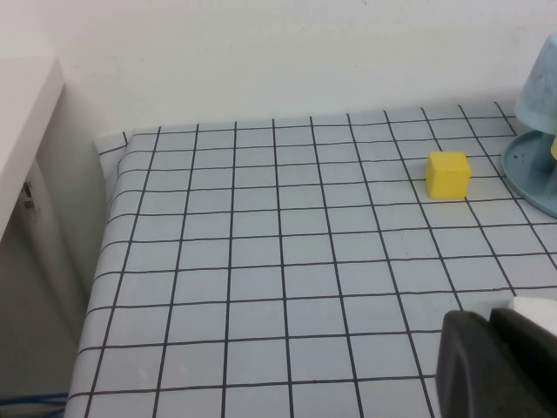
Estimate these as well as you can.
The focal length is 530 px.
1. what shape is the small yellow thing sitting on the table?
it's shaped like a cube.
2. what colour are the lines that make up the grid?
black
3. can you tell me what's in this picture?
a pale surface marked with a grid has a small yellow block on it, with some blue items at the right edge and a dark gripper in the lower right corner.
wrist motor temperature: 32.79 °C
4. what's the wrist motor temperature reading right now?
32.79 °C
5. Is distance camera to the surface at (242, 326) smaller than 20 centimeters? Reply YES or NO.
NO
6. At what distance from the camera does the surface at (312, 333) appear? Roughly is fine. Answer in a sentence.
The z-distance from the camera to the surface at (312, 333) is 45 centimeters.
